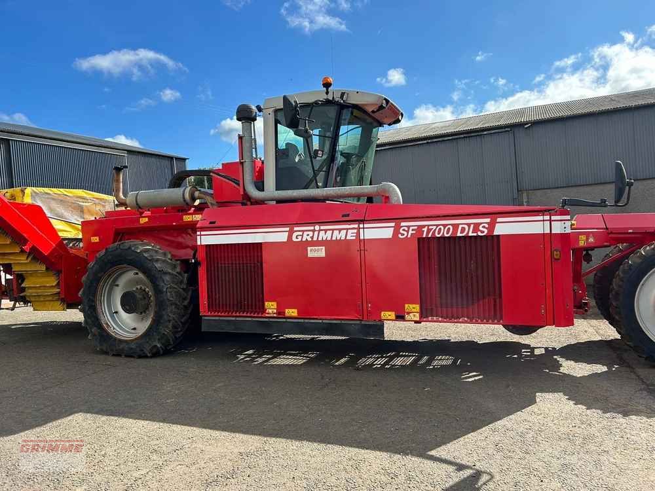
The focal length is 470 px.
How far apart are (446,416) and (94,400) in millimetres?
2898

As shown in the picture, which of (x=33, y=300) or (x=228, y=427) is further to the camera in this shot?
(x=33, y=300)

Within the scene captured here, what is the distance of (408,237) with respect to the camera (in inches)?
172

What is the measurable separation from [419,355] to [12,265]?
5.33m

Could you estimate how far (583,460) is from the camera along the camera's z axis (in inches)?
107

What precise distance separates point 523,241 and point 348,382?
6.53 ft

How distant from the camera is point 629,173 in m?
13.6

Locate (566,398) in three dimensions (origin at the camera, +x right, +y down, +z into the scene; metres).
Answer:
(1.90, 1.21, 3.73)

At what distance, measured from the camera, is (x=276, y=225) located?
485 centimetres

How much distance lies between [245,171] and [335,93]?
137cm

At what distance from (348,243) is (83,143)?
60.2 ft

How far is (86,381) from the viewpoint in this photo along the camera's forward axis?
455 centimetres

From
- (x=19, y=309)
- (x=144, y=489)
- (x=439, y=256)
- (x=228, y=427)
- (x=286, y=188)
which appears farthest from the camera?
(x=19, y=309)

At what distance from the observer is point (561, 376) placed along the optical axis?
4.30 meters

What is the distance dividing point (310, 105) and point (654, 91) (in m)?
14.8

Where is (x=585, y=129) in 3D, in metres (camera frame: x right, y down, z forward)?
(7.54, -3.39, 13.70)

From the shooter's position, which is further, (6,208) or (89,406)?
(6,208)

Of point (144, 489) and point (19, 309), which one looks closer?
point (144, 489)

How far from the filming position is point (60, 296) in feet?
20.0

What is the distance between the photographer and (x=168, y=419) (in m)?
3.51

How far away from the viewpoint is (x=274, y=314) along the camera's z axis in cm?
488

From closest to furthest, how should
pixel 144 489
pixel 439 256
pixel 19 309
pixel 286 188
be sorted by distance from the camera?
1. pixel 144 489
2. pixel 439 256
3. pixel 286 188
4. pixel 19 309

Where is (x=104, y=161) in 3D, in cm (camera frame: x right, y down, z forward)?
(-946, -357, 1991)
